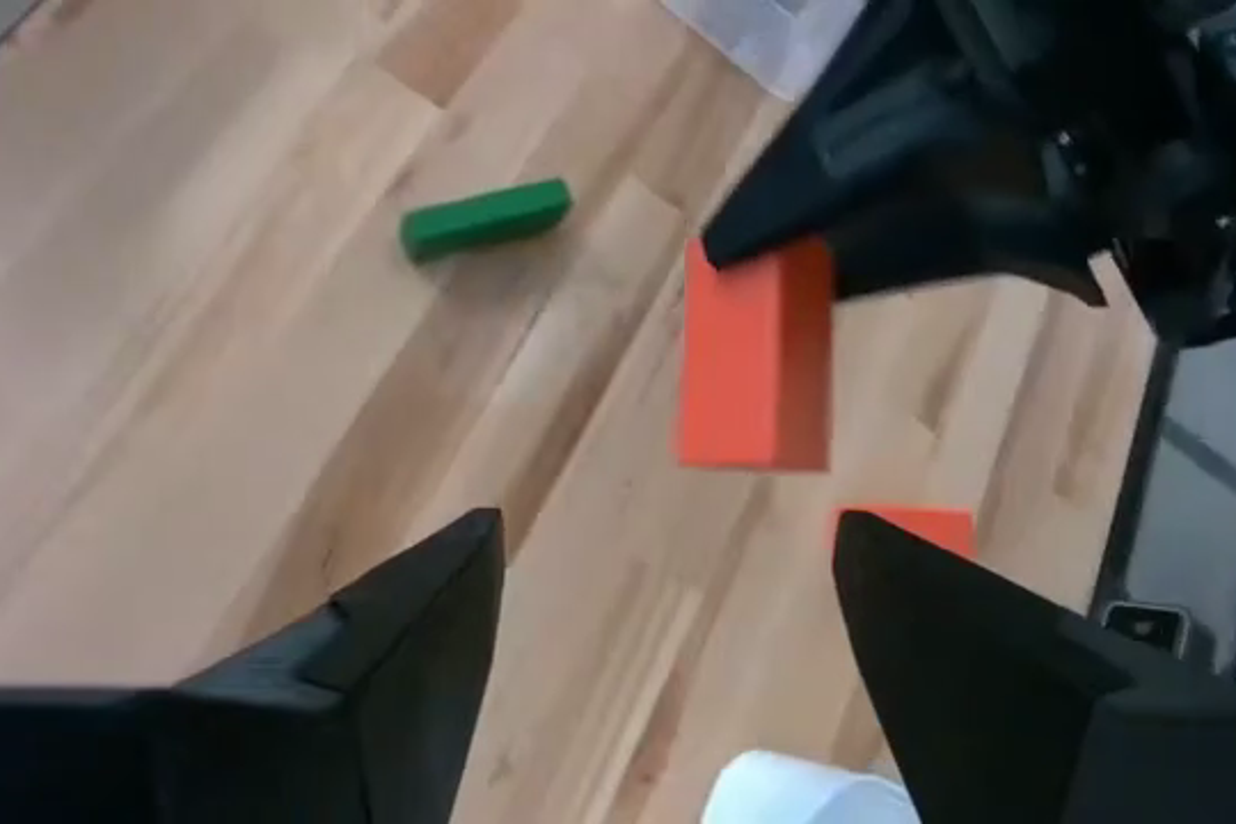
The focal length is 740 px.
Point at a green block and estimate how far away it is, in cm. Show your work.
Pixel: (486, 218)
Edge pixels: (399, 240), (570, 199)
Size in the image = √((570 - 399)² + (240 - 199)²) = 176 px
Real size ≈ 7.7 cm
Distance from the camera = focal length · real size / size in the image = 740 · 7.7 / 176 = 32.4 cm
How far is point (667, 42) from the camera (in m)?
0.40
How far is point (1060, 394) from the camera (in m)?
0.45
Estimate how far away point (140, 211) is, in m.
0.29
